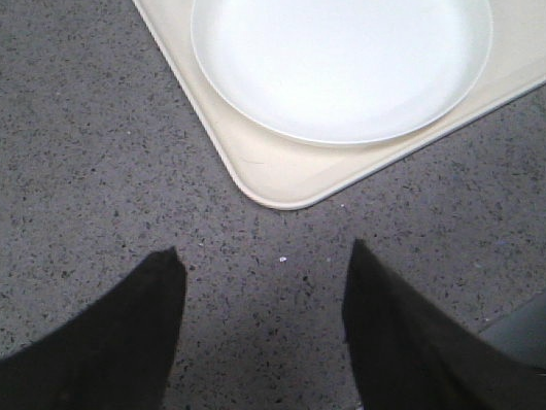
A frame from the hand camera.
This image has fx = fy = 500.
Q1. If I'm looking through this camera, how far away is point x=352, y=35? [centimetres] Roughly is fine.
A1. Point x=352, y=35 has a depth from the camera of 33 centimetres.

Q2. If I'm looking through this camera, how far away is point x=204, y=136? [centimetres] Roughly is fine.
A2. Point x=204, y=136 has a depth from the camera of 30 centimetres.

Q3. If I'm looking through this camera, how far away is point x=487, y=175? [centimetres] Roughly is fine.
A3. Point x=487, y=175 has a depth from the camera of 29 centimetres.

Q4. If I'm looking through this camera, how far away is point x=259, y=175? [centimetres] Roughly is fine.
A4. Point x=259, y=175 has a depth from the camera of 29 centimetres.

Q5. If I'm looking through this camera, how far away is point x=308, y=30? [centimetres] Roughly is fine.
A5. Point x=308, y=30 has a depth from the camera of 33 centimetres.

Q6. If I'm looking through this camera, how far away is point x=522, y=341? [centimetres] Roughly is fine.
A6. Point x=522, y=341 has a depth from the camera of 25 centimetres.

